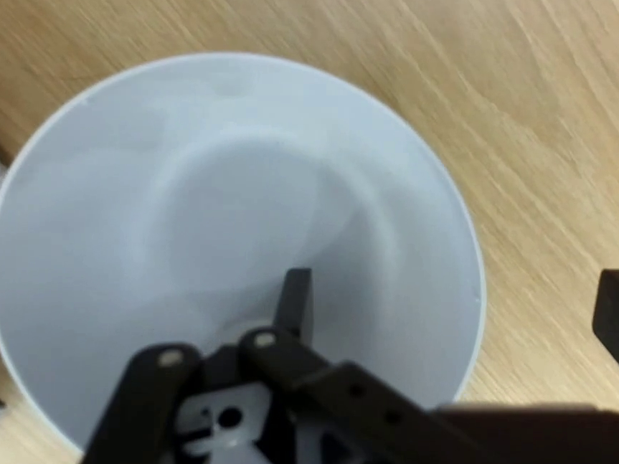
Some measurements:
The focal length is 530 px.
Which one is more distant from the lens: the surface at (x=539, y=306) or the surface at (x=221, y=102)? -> surface at (x=539, y=306)
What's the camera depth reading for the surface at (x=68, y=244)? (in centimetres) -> 19.6
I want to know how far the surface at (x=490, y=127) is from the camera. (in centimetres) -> 22.2
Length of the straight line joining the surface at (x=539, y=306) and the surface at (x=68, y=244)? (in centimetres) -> 20.6
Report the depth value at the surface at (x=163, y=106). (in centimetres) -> 18.2
